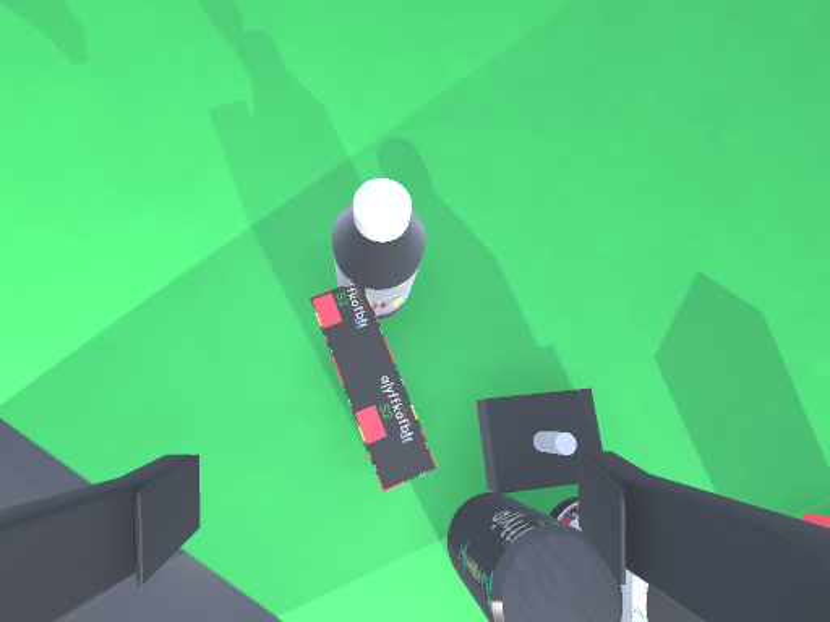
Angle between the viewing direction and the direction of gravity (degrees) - 15 degrees
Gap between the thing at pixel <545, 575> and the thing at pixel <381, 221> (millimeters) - 149mm
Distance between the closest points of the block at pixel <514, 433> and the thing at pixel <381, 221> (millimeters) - 93mm
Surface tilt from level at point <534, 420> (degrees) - 0 degrees
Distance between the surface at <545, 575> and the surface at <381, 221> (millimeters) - 190mm
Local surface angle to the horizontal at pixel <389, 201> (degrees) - 0 degrees
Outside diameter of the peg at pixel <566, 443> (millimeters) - 14mm
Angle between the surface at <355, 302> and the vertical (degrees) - 90 degrees
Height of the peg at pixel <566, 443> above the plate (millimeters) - 39mm
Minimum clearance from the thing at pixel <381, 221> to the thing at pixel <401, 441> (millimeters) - 11mm
